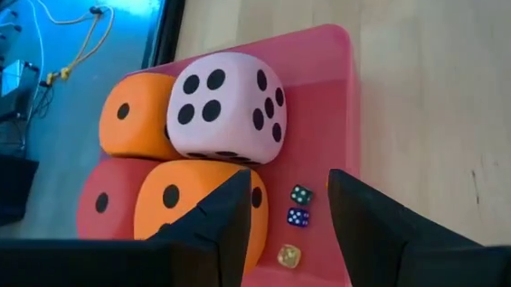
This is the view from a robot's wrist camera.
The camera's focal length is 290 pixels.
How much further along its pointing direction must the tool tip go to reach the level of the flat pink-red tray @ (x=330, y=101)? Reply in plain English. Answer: The approach depth from the fingertips to the flat pink-red tray @ (x=330, y=101) is about 15.8 cm.
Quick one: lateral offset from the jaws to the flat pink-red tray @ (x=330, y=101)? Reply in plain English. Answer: Measured sideways from the fingers, the position of the flat pink-red tray @ (x=330, y=101) is 5.2 cm right.
